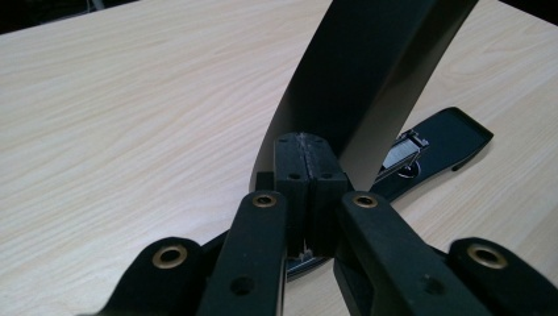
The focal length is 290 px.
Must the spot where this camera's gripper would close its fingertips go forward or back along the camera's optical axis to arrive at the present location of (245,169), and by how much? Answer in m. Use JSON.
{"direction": "forward", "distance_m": 0.124}

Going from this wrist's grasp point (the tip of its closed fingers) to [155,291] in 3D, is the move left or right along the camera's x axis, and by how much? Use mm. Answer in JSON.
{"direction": "left", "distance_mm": 32}

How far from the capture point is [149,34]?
1.130ft

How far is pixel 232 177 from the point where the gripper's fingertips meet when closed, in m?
0.129

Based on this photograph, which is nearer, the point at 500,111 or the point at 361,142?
the point at 361,142

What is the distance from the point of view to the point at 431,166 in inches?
8.84

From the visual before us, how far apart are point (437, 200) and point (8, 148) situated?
357 mm

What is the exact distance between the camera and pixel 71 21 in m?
0.356

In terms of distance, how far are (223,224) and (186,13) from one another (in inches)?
11.96

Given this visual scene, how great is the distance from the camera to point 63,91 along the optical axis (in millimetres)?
283

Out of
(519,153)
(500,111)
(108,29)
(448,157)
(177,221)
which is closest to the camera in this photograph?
(177,221)

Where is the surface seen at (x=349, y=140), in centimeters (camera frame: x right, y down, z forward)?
(2.5, -0.6, 10.2)

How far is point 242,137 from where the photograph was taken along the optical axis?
10.04 inches

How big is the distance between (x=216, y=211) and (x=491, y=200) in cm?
21.5

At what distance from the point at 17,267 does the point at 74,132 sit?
0.117m

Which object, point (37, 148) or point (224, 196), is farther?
point (37, 148)

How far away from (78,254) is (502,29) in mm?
530

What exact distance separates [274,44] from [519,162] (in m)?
0.274

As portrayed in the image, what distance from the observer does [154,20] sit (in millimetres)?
364

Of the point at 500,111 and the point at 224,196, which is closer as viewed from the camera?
the point at 224,196

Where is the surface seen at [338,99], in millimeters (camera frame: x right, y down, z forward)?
(21, -20, 98)

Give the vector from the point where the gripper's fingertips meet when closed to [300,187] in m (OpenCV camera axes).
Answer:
(-0.004, 0.006, -0.031)

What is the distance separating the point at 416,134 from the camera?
0.669ft

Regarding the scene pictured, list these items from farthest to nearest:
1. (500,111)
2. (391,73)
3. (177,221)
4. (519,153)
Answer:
(500,111) → (519,153) → (177,221) → (391,73)

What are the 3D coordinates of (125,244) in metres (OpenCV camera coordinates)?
(-0.106, 0.060, 0.196)

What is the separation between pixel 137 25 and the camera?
14.03 inches

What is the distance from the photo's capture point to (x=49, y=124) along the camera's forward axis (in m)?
0.257
